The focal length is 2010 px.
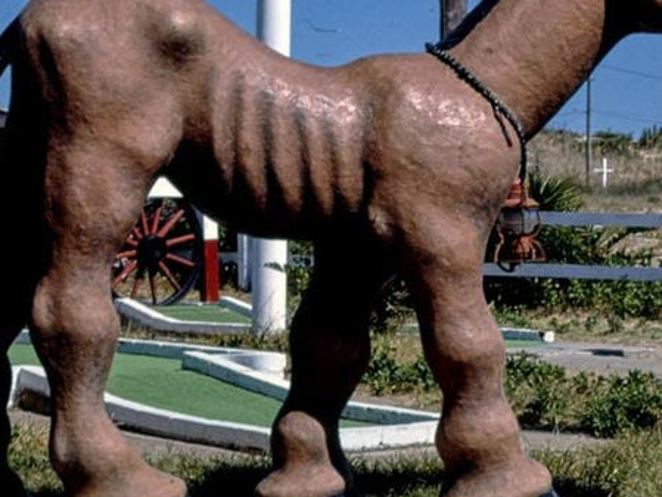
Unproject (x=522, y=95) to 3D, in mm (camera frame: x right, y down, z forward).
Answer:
(704, -564, 7362)

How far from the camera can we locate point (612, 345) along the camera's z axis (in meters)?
18.1

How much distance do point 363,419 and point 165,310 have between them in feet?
28.7

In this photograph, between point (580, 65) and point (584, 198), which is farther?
point (584, 198)

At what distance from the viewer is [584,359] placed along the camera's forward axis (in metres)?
16.6

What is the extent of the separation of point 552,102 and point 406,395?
20.4 feet

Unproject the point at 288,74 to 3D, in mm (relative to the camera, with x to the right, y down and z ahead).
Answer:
(-151, -618, 7151)

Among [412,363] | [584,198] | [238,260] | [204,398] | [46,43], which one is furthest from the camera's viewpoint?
[584,198]

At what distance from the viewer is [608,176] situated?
61.8 m

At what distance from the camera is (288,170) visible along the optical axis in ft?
23.2

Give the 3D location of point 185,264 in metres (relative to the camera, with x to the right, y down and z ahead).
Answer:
(-1.59, 0.18, 22.02)

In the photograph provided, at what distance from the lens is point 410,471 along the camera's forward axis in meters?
9.30

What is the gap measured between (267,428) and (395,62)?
3.61 meters

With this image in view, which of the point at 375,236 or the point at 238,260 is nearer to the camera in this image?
the point at 375,236

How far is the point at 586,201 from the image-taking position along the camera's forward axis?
47.5 m

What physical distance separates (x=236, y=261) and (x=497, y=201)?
700 inches

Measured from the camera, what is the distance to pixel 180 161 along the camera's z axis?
7.11 m

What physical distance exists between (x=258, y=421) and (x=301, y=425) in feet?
11.2

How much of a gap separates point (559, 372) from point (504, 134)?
579 centimetres

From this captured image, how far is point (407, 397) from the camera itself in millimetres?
13348

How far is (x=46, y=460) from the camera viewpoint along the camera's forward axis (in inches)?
387

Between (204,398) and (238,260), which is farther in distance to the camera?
(238,260)

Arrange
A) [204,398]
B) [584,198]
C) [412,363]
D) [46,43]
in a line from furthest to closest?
[584,198] → [412,363] → [204,398] → [46,43]
